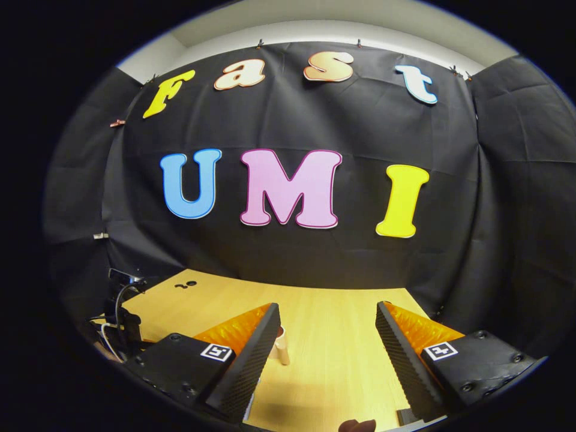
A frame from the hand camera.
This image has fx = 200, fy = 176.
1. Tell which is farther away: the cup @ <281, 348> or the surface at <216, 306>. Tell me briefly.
I think the surface at <216, 306>.
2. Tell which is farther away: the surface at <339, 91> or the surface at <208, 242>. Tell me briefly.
I think the surface at <208, 242>.
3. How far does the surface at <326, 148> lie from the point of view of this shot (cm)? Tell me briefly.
I'd estimate 61.4 centimetres.
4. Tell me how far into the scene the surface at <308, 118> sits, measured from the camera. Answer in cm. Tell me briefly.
Somewhere near 60.5 centimetres.
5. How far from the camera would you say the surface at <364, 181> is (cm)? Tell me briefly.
Around 61.0 centimetres.
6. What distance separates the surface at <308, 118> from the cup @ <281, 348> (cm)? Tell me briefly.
Somewhere around 76.0 centimetres.
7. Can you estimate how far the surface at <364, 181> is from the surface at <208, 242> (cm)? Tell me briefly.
That's roughly 66.4 centimetres.
